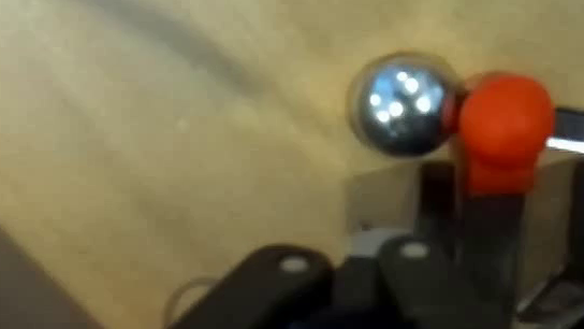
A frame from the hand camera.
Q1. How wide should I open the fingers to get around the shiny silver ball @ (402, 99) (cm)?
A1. Roughly 2.1 cm.

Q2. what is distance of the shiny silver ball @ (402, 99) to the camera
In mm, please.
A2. Roughly 157 mm.

